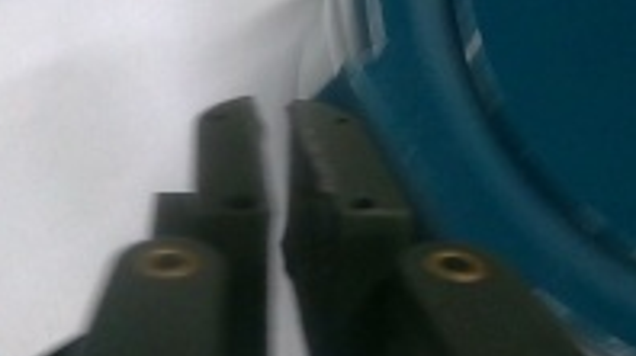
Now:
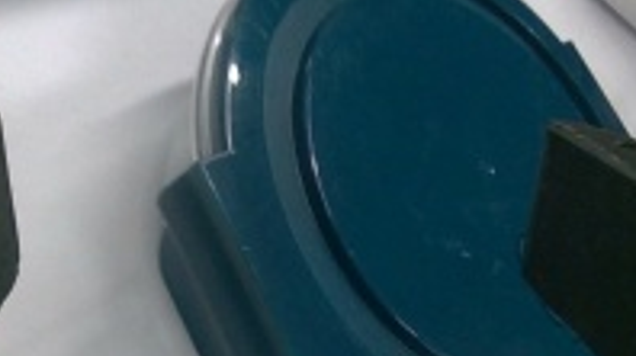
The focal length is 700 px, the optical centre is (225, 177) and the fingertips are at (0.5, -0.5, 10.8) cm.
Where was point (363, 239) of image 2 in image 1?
[540, 130]
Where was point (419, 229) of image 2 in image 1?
[603, 113]
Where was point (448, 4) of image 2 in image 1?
out of view
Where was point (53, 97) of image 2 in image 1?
[171, 23]
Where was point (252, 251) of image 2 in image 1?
[416, 155]
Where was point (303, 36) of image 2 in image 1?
out of view
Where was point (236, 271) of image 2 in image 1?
[404, 178]
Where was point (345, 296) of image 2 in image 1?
[523, 195]
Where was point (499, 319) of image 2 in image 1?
out of view
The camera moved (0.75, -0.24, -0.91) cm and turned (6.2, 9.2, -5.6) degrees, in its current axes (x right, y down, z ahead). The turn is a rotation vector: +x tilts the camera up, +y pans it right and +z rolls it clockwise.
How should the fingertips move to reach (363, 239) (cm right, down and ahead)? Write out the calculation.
Same point in image 1: (540, 130)
Lens distortion: small
Without the rotation = (540, 130) rotated by (-6.2, -9.2, 5.6) degrees = (412, 230)
Parallax in x = 412 - 363 = 49 px
Pixels from centre = 412 - 225 = 187 px
Depth = (focal length * move right - pixels from centre * move ahead) / parallax = (700 * 0.75 - 187 * (-0.91)) / 49 = (525 - (-170.17)) / 49 = 695.17 / 49 = 14.2 cm
Right of the camera = (x - centre x) * depth / focal length = (363 - 225) * 14.2 / 700 = 2.8 cm
Down from the camera = (y - centre y) * depth / focal length = (239 - 177) * 14.2 / 700 = 1.3 cm
Offset = (right, down, depth) - fingertips = (2.8, 1.3, 14.2) - (0.5, -0.5, 10.8) = (2.3, 1.8, 3.4) cm
Would the fingertips close on that exact spot? no
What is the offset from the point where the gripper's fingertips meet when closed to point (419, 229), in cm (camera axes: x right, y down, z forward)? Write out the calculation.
Same point in image 1: (603, 113)
Lens distortion: small
Without the rotation = (603, 113) rotated by (-6.2, -9.2, 5.6) degrees = (469, 220)
Parallax in x = 469 - 419 = 50 px
Pixels from centre = 469 - 225 = 244 px
Depth = (focal length * move right - pixels from centre * move ahead) / parallax = (700 * 0.75 - 244 * (-0.91)) / 50 = (525 - (-222.04)) / 50 = 747.04 / 50 = 14.9 cm
Right of the camera = (x - centre x) * depth / focal length = (419 - 225) * 14.9 / 700 = 4.1 cm
Down from the camera = (y - centre y) * depth / focal length = (229 - 177) * 14.9 / 700 = 1.1 cm
Offset = (right, down, depth) - fingertips = (4.1, 1.1, 14.9) - (0.5, -0.5, 10.8) = (3.6, 1.6, 4.1) cm
Would the fingertips close on that exact spot? no
